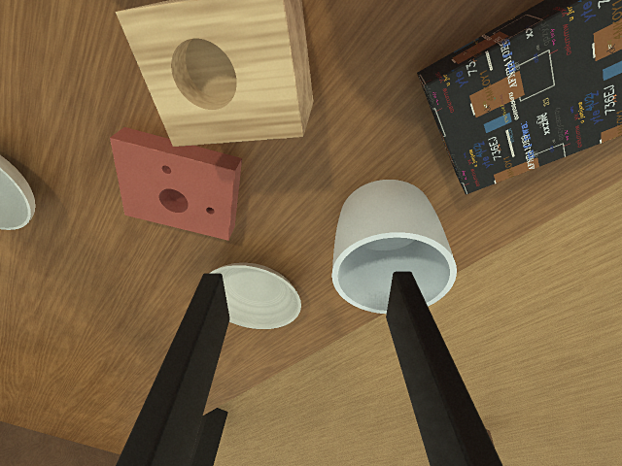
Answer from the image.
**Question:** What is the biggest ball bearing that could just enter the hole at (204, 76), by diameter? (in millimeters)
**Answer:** 31mm

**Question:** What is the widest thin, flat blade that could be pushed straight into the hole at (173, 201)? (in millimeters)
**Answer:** 23mm

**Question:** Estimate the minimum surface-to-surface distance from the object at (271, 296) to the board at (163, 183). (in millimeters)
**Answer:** 26mm

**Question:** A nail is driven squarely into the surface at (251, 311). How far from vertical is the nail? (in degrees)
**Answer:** 41°

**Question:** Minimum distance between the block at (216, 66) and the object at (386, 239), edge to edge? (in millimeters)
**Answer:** 68mm

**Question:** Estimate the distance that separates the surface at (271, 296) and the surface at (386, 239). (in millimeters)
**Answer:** 140mm

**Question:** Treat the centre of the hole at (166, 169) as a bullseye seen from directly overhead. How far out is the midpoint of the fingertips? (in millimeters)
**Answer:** 115mm

